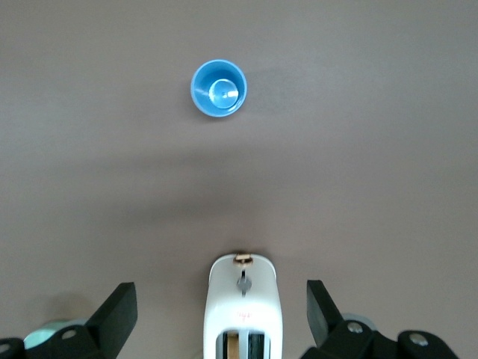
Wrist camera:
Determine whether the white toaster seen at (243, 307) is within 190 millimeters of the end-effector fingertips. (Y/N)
N
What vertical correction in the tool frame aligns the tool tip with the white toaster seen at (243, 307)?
down: 172 millimeters
